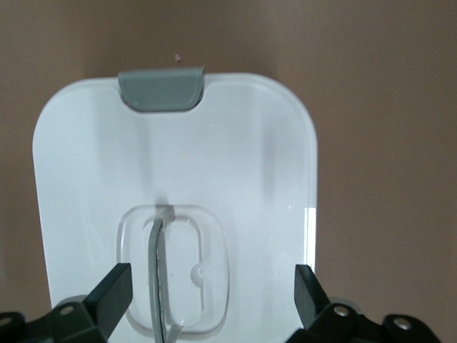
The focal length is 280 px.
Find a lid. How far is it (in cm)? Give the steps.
Pixel: (227, 162)
Edges: (39, 208), (315, 208)
Apparent size = 315 - 39 = 276 px
Real size ~ 23.1 cm
Depth = focal length * real size / apparent size = 280 * 23.1 / 276 = 23.4 cm
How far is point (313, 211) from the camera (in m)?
0.220
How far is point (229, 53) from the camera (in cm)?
34.7
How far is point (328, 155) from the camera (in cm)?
35.6
